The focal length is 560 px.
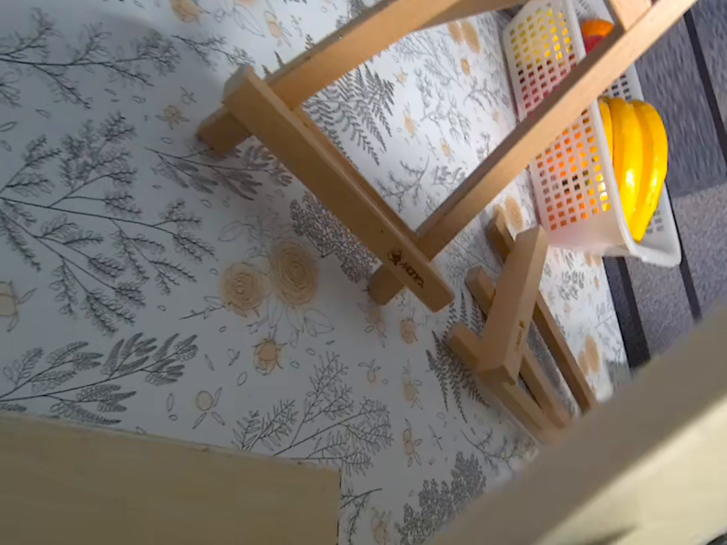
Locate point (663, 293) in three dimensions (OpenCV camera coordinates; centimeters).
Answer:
(46.8, 3.1, 86.7)

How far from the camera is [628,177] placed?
2.306 feet

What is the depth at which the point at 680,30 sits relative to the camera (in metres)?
0.85

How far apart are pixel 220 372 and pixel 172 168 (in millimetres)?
106

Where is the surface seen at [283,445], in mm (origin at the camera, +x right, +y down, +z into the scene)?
(-45, 92, 321)

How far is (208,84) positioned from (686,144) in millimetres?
776

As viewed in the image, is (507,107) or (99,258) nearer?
(99,258)

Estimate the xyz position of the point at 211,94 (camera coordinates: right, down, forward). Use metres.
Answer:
(-0.091, -0.100, 0.342)

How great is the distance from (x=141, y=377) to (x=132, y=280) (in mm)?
44

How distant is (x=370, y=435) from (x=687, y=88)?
0.77 m

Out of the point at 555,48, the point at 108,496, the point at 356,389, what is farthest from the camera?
the point at 555,48

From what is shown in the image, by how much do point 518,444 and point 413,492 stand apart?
16.6 cm

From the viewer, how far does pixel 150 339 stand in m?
0.28

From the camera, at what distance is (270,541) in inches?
11.37

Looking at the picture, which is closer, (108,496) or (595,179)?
(108,496)

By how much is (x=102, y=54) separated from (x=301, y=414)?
21.2cm

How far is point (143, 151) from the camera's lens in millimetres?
296

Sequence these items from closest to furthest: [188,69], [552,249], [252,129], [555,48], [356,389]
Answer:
[252,129] → [188,69] → [356,389] → [555,48] → [552,249]

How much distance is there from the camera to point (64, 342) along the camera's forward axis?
0.25 m

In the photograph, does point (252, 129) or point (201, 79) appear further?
point (201, 79)

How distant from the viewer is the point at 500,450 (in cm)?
49.7

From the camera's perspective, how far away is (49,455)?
0.728ft

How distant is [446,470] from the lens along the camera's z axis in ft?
1.41
